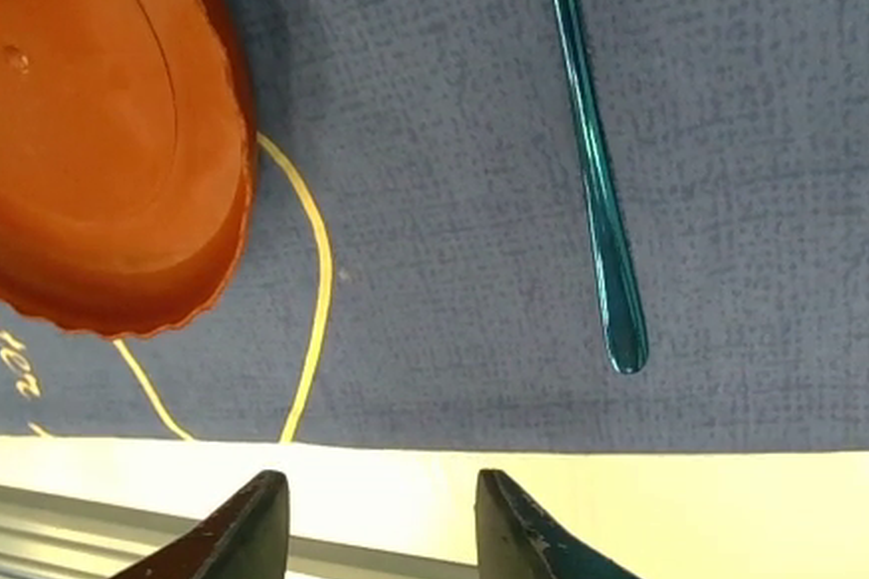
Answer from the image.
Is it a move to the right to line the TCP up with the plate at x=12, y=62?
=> no
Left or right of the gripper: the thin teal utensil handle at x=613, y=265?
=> right
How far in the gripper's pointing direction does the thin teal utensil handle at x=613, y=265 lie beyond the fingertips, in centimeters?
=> 7.1 centimeters
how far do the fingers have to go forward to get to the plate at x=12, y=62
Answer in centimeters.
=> 13.5 centimeters
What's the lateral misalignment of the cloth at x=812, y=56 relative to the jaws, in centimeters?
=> 8.7 centimeters to the right
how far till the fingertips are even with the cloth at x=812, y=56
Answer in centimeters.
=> 6.8 centimeters
